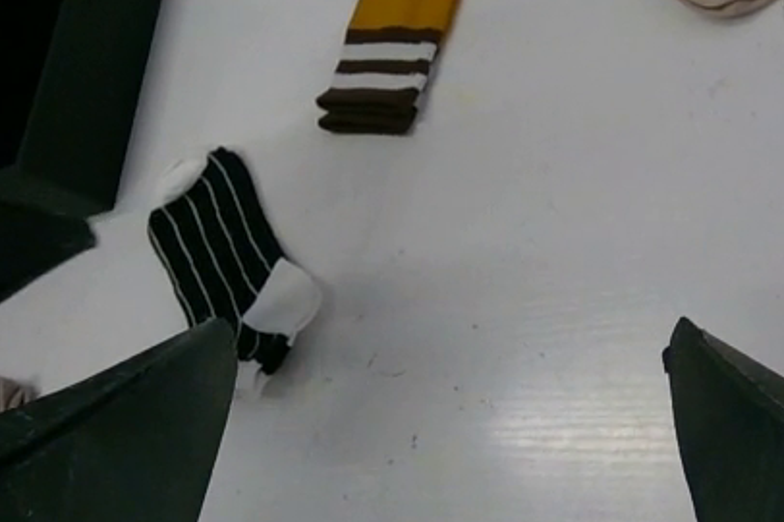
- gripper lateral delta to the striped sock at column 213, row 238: left 0.165 m
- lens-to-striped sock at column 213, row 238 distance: 0.485 m
